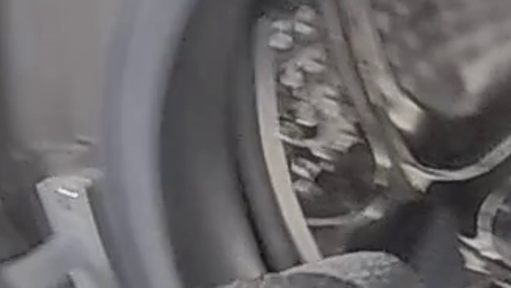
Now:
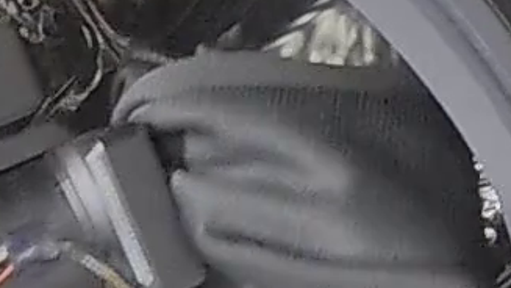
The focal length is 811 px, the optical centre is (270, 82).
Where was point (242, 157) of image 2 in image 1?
moved
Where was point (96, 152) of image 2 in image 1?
moved
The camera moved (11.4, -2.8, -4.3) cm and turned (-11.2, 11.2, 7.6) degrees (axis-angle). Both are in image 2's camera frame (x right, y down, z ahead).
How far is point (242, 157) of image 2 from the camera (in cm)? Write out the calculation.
Match in image 1: it moved, so can't triangulate
Depth by eye ≈ 23.2 cm
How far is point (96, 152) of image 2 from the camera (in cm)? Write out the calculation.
Match in image 1: it moved, so can't triangulate
Depth by eye ≈ 23.6 cm
